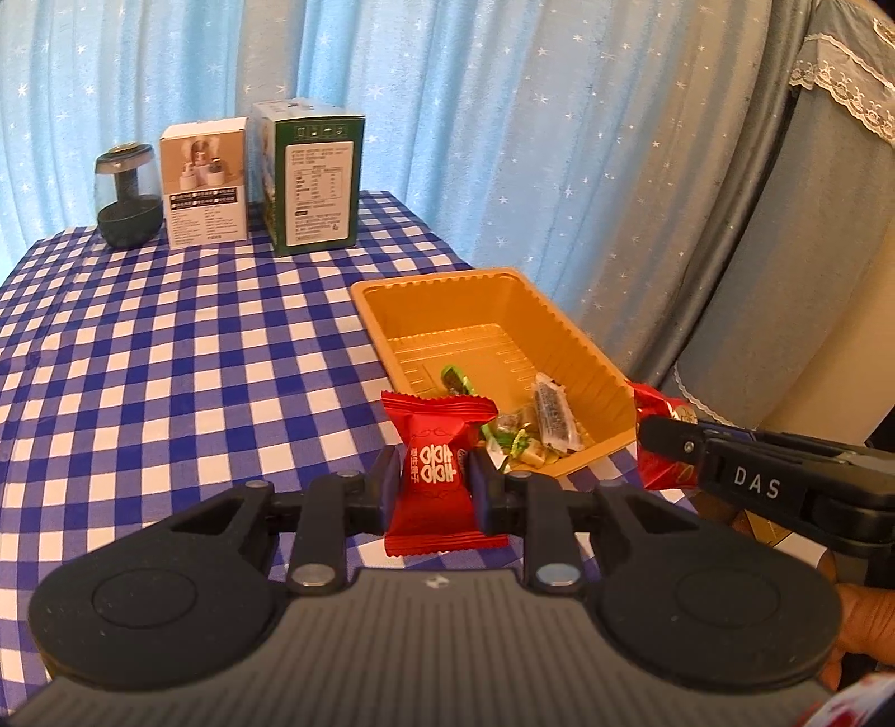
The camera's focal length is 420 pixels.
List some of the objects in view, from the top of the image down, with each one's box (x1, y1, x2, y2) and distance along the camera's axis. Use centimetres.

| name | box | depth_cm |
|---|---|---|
| blue curtain | [298, 0, 697, 309] | 82.6 |
| green cardboard box | [252, 98, 365, 256] | 49.3 |
| white and brown box | [159, 117, 247, 248] | 49.9 |
| dark transparent container | [95, 143, 163, 249] | 52.1 |
| orange plastic basket | [351, 268, 635, 476] | 51.9 |
| clear wrapped snack | [534, 372, 583, 454] | 36.8 |

